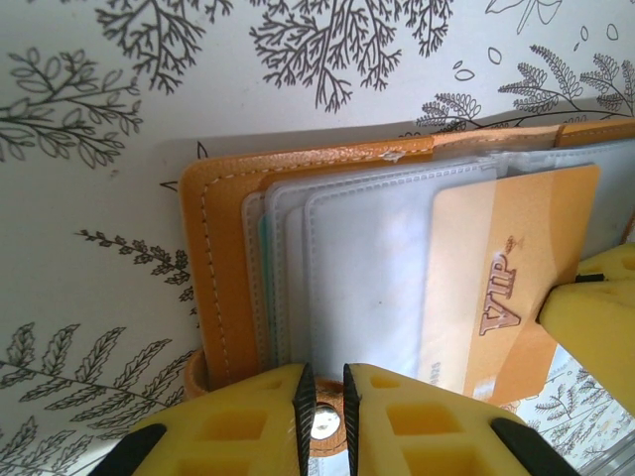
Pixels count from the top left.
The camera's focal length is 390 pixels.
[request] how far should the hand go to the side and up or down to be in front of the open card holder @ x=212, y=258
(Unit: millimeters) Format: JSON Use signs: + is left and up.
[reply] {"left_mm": 23, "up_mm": 36}
